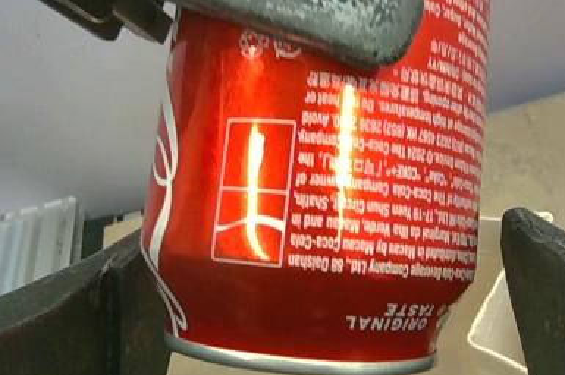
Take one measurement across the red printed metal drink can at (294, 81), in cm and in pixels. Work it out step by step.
True span ≈ 6.0 cm
Edges: (167, 75), (485, 92)
Span in the image = √((485 − 167)² + (92 − 75)²) = 318 px
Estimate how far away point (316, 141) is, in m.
0.09
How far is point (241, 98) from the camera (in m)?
0.09
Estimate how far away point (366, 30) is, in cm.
8.5
